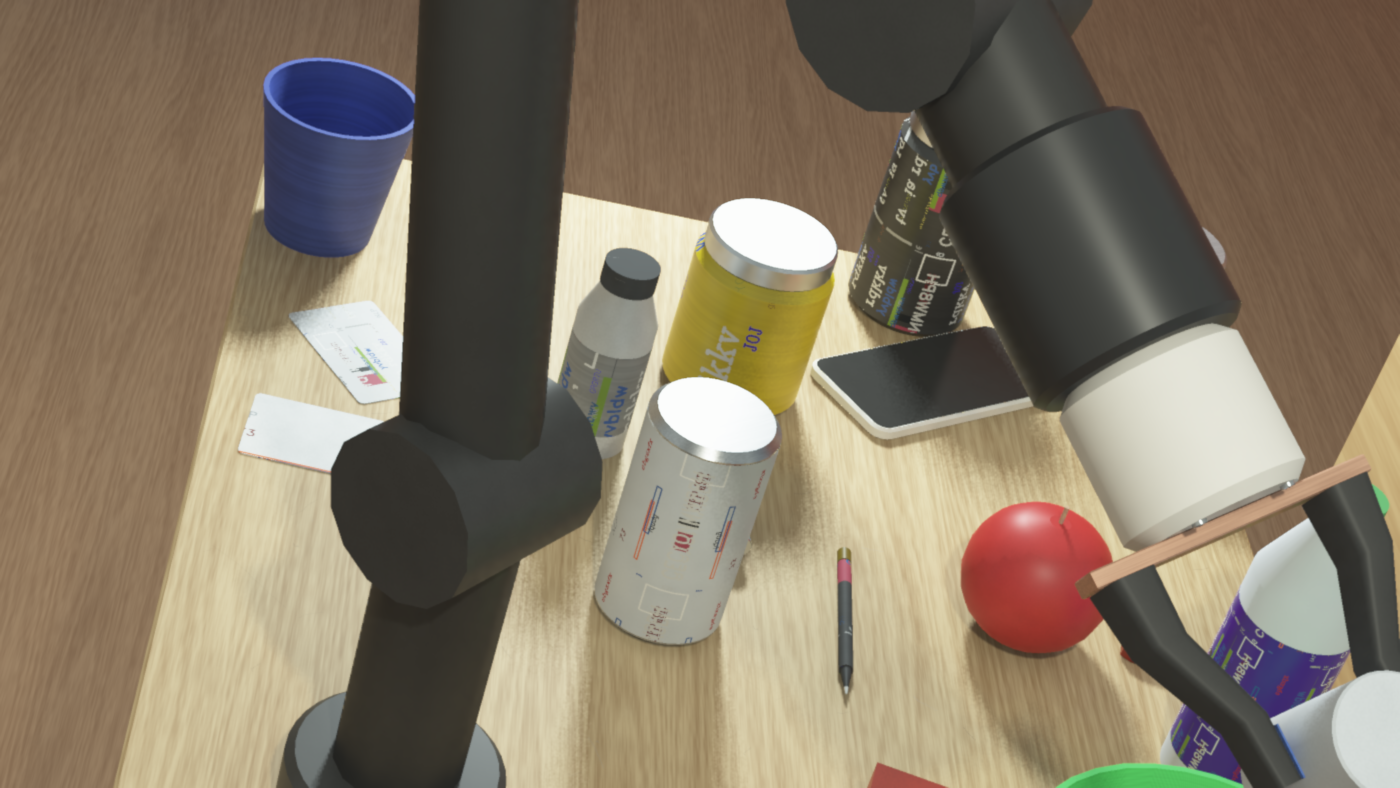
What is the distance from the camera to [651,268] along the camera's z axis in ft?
4.200

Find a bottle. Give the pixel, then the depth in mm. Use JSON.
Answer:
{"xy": [613, 345], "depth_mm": 1282}

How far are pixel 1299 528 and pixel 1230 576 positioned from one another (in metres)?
0.233

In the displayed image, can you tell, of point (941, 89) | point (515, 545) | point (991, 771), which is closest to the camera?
point (941, 89)

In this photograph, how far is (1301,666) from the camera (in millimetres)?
1162

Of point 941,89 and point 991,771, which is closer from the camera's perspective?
point 941,89

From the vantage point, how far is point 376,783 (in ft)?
3.363

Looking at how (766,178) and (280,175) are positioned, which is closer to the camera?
(280,175)

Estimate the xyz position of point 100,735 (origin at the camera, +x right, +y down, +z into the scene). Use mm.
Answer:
(-479, 273, 1964)

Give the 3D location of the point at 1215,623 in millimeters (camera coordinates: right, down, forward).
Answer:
(283, 126, 1347)

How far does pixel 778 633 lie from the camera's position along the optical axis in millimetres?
1244

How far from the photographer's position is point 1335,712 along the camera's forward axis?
2.397 ft

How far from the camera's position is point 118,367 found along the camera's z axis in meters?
2.362

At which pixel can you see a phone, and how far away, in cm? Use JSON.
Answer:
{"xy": [924, 382], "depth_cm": 145.7}

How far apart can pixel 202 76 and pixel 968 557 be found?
179.8 cm

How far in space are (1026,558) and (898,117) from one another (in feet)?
6.673

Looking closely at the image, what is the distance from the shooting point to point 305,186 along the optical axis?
4.540 ft

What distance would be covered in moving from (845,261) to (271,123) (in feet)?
1.277

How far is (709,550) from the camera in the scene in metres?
1.176
